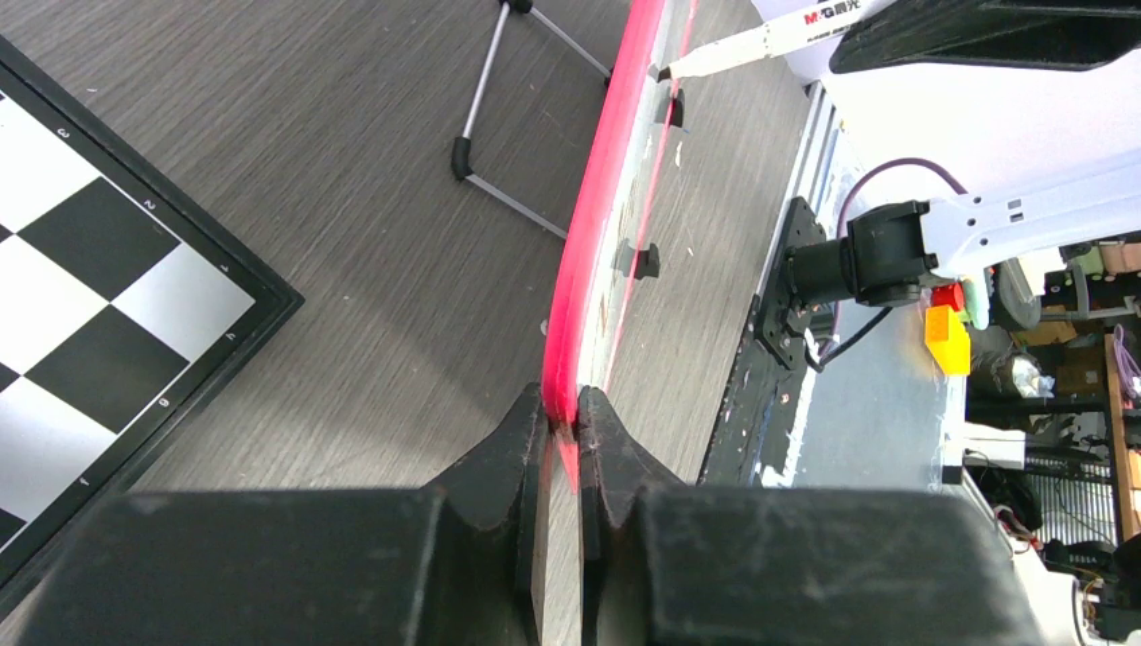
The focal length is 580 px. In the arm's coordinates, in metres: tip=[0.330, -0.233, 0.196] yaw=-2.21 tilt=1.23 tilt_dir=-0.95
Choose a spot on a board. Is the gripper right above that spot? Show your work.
Board: pixel (144, 303)
Where the gripper would land: (327, 431)
Gap right in the picture ≈ -0.083 m
Gap up in the picture ≈ 0.044 m
Picture right, in the arm's axes = (cos(yaw), sin(yaw)) = (cos(-2.21), sin(-2.21)) = (-0.597, -0.803)
Picture up, in the arm's axes = (-sin(yaw), cos(yaw)) = (0.803, -0.597)
Move = gap right × picture right + gap up × picture up = -0.083 × (-0.597, -0.803) + 0.044 × (0.803, -0.597) = (0.085, 0.040) m
New position = tip + move = (0.330, -0.233) + (0.085, 0.040) = (0.415, -0.193) m
Length of the move = √(0.085² + 0.040²) = 0.094 m
Lined up (within 0.02 m)? 0.094 ≥ 0.02, so no
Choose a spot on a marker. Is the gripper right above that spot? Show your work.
Marker: pixel (802, 27)
Where the gripper would land: (327, 431)
Gap right in the picture ≈ 0.043 m
Gap up in the picture ≈ 0.101 m
Picture right, in the arm's axes = (cos(yaw), sin(yaw)) = (cos(-2.21), sin(-2.21)) = (-0.597, -0.803)
Picture up, in the arm's axes = (-sin(yaw), cos(yaw)) = (0.803, -0.597)
Move = gap right × picture right + gap up × picture up = 0.043 × (-0.597, -0.803) + 0.101 × (0.803, -0.597) = (0.055, -0.095) m
New position = tip + move = (0.330, -0.233) + (0.055, -0.095) = (0.385, -0.328) m
Length of the move = √(0.055² + (-0.095)²) = 0.110 m
Lined up (within 0.02 m)? 0.110 ≥ 0.02, so no
